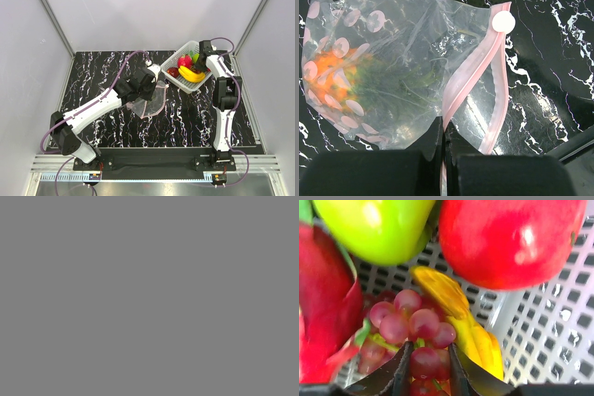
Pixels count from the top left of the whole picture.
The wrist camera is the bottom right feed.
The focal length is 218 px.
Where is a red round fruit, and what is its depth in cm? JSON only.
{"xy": [514, 234], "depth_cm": 9.8}
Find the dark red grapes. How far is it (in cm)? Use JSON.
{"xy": [425, 367], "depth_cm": 12.0}
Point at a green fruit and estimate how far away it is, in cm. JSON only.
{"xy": [376, 216], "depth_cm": 9.9}
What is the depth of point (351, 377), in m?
0.215
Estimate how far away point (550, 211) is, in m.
0.095
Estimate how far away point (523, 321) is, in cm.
15.5
